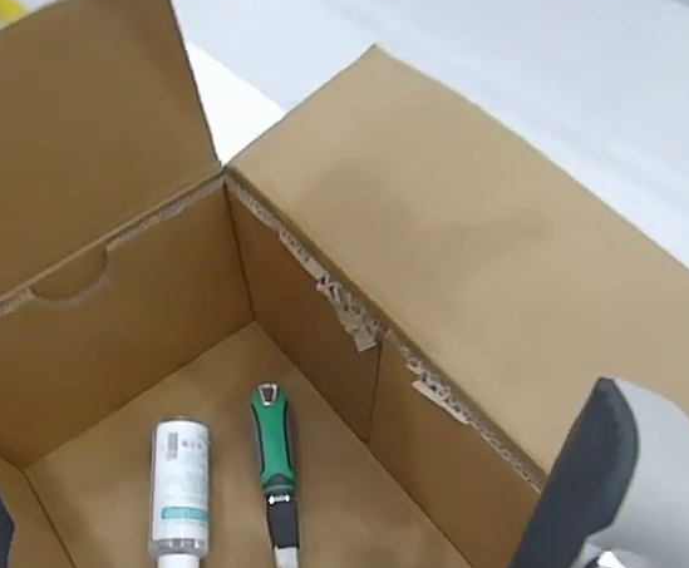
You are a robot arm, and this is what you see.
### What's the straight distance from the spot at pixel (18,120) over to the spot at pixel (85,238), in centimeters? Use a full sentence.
The vector from the spot at pixel (18,120) to the spot at pixel (85,238) has a length of 7.5 cm.

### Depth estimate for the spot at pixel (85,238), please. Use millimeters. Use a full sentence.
The z-distance from the camera to the spot at pixel (85,238) is 350 mm.

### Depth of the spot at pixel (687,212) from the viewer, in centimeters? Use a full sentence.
The range from the camera to the spot at pixel (687,212) is 141.0 cm.

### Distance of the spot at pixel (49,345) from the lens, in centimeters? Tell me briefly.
The depth of the spot at pixel (49,345) is 36.9 cm.

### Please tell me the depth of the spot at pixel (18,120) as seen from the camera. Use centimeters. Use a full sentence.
The range from the camera to the spot at pixel (18,120) is 30.3 cm.

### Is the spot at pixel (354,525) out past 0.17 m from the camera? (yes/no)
yes

